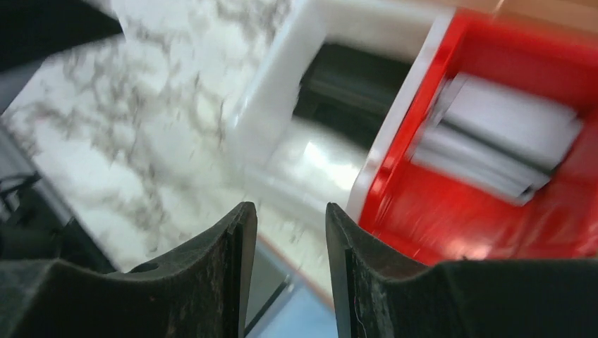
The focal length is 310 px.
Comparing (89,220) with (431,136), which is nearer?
(431,136)

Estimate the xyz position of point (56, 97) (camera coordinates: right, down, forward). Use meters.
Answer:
(-0.338, -0.101, 0.417)

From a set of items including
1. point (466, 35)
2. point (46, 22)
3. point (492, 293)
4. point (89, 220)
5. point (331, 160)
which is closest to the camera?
point (492, 293)

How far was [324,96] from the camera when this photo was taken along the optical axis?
0.281 meters

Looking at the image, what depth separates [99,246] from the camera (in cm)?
33.9

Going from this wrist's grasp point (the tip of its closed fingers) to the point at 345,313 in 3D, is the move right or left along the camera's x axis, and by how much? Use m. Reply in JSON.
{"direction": "right", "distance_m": 0.018}

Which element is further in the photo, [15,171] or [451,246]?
[15,171]

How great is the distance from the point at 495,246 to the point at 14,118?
606 millimetres

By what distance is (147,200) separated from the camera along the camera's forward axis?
0.335 metres

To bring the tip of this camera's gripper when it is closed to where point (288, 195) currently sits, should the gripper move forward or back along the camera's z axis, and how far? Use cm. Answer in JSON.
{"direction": "forward", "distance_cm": 9.8}

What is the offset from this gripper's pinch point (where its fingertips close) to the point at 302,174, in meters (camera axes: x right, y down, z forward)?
(0.006, -0.015, 0.143)

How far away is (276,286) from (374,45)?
0.230m

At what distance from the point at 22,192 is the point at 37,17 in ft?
1.117

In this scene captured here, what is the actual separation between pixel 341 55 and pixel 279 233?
0.175 m

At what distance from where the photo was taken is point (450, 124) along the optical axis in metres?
0.244

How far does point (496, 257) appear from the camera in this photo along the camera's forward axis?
0.762ft

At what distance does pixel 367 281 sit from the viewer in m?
0.058

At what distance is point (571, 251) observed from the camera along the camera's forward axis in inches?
6.45

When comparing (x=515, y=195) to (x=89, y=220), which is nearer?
(x=515, y=195)

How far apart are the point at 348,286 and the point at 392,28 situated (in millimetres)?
223

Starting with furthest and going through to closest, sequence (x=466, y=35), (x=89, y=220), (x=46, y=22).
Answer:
(x=89, y=220) > (x=466, y=35) > (x=46, y=22)

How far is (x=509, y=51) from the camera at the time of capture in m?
0.204

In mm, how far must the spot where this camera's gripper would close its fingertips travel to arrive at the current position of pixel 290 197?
98

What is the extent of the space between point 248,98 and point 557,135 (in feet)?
0.760

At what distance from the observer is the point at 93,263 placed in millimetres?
332

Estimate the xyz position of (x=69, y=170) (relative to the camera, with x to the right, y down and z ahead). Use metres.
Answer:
(-0.289, -0.001, 0.378)

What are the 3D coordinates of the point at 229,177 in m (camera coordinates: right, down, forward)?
(-0.073, 0.007, 0.314)
